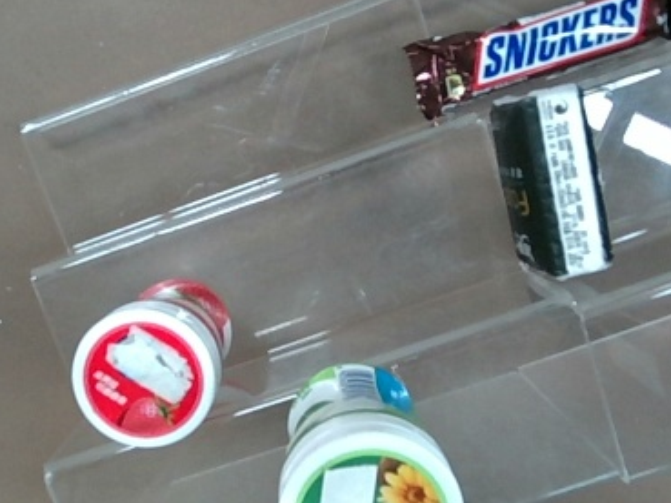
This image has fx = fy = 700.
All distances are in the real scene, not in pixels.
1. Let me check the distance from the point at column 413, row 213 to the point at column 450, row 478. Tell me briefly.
Roughly 220 mm in a straight line.
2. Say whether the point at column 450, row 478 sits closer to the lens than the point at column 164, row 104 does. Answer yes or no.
Yes.
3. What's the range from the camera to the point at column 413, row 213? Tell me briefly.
I'd estimate 404 mm.
